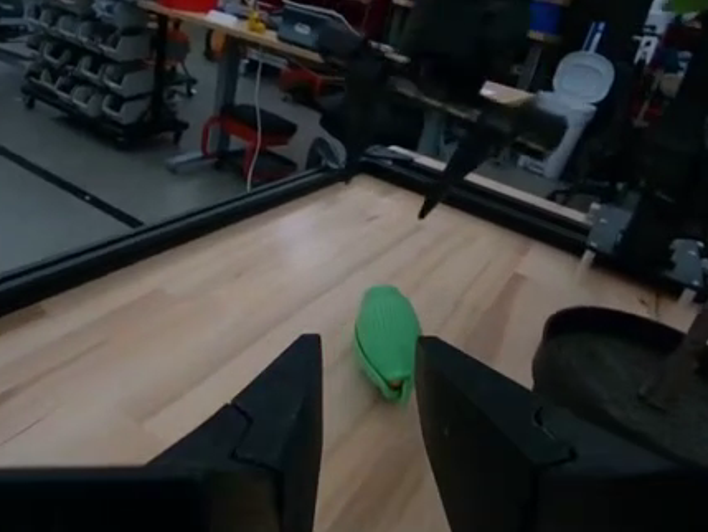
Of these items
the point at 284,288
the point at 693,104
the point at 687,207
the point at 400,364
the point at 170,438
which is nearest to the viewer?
the point at 170,438

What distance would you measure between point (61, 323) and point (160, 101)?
348.0 cm

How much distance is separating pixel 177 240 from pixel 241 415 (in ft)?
1.385

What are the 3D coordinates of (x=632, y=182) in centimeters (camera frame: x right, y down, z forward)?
(31.1, -9.3, 61.4)

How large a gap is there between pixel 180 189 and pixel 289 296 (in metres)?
2.663

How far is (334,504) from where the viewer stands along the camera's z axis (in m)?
0.273

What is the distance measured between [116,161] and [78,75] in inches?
32.59

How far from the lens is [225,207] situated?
518mm

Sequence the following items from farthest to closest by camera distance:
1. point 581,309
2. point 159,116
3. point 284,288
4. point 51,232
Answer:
point 159,116 > point 51,232 > point 284,288 > point 581,309

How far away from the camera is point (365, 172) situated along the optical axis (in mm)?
762

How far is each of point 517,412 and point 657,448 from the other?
20.0 cm

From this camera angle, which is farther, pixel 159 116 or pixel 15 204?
pixel 159 116

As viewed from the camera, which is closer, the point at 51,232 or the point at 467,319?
the point at 467,319

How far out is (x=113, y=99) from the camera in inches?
132.87

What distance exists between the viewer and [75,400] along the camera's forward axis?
0.289 m

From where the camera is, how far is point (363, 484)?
289 mm

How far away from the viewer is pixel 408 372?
340 millimetres

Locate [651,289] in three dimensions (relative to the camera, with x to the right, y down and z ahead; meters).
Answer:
(0.332, 0.027, 0.615)

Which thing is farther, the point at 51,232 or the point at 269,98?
the point at 269,98

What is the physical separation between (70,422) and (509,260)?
18.47 inches

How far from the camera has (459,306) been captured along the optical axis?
1.599ft

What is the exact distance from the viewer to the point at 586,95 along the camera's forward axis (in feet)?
11.346

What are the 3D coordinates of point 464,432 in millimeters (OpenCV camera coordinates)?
(16, 24, 79)
